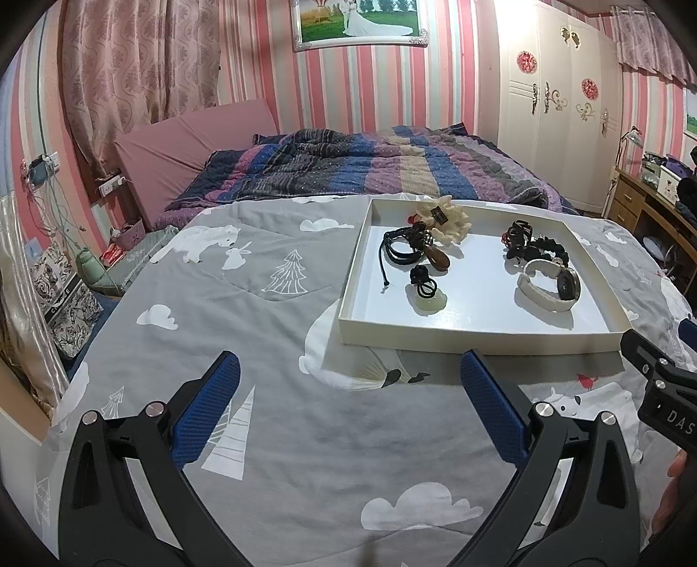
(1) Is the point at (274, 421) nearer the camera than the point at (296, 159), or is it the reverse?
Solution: The point at (274, 421).
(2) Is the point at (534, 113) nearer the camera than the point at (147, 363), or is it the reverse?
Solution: The point at (147, 363).
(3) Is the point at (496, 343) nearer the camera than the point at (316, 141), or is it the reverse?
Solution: The point at (496, 343).
